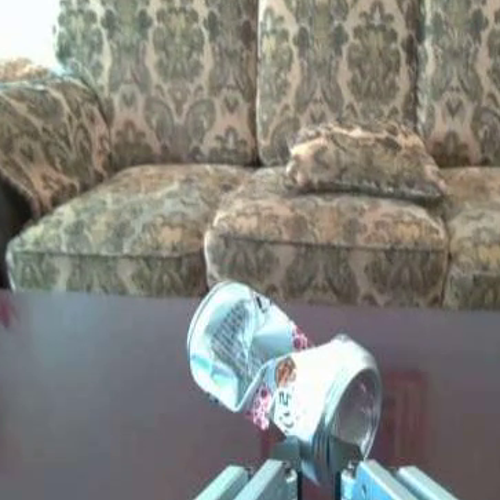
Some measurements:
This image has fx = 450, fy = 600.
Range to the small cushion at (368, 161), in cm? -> 114.6 centimetres
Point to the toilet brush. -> No toilet brush in view, so I can't say.
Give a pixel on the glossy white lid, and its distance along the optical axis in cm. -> I can't find the glossy white lid in this picture.
